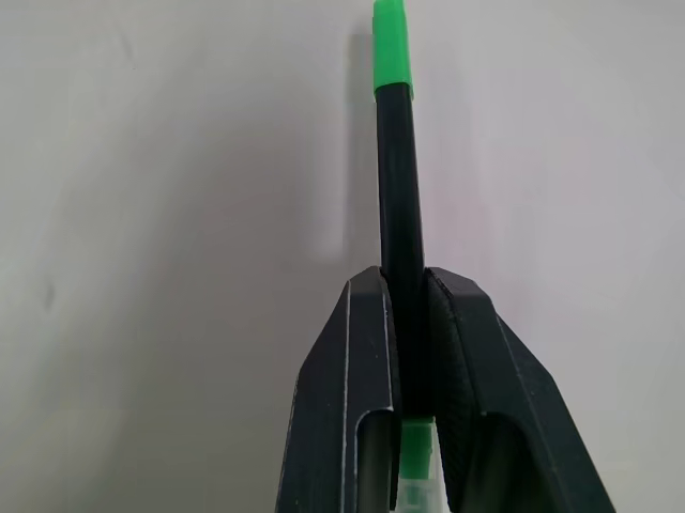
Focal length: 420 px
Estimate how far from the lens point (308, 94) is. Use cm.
15.6 cm
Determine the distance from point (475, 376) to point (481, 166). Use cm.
9.6 cm
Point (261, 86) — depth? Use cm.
15.4 cm
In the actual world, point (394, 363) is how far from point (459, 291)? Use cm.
2.0 cm
